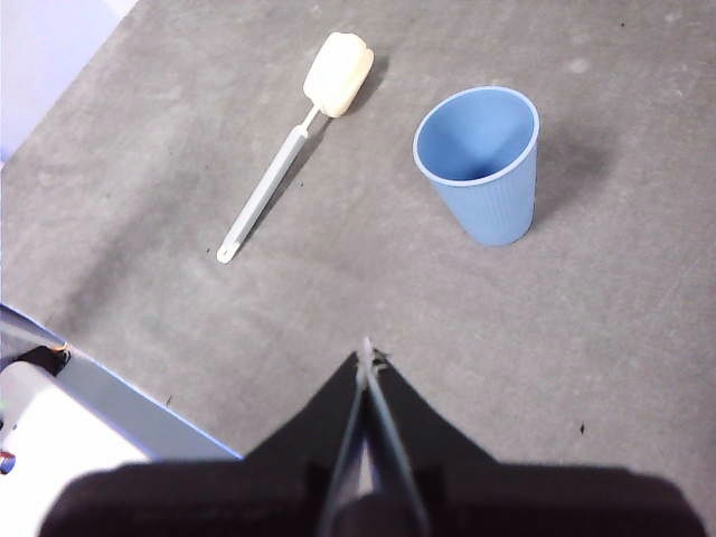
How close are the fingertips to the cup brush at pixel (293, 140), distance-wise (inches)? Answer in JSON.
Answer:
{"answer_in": 16.8}
